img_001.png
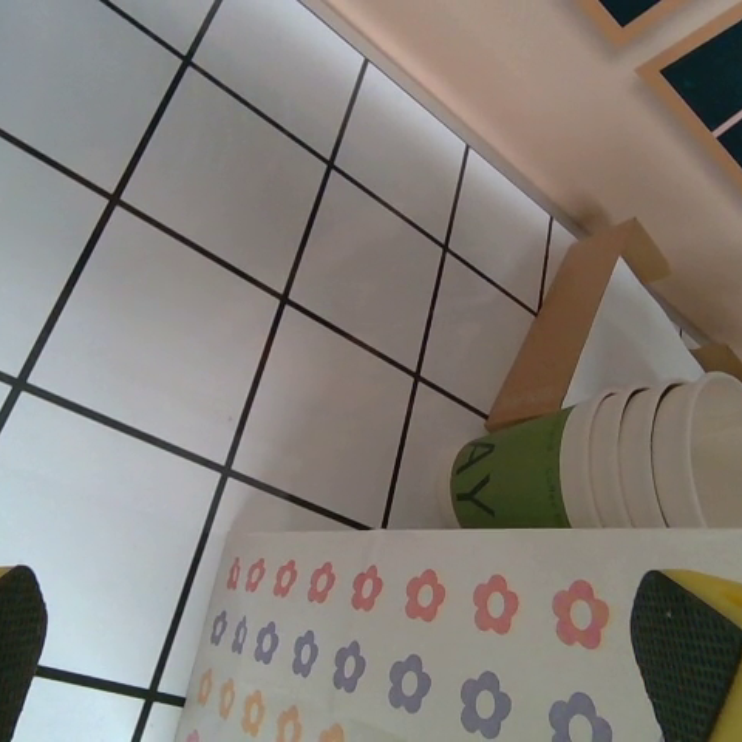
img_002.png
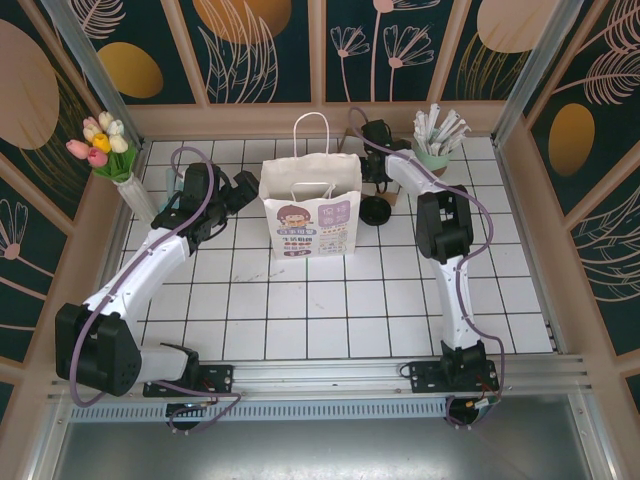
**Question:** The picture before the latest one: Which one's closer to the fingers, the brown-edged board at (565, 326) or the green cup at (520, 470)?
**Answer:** the green cup

